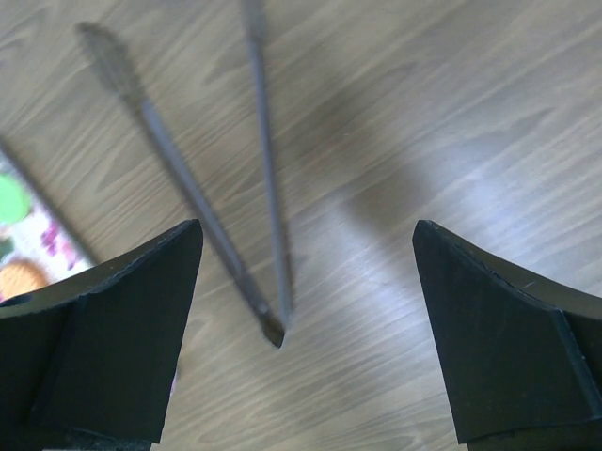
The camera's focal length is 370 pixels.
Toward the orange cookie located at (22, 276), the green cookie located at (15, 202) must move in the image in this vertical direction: down.
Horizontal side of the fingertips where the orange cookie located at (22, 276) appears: left
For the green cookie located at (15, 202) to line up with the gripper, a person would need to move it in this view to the right.
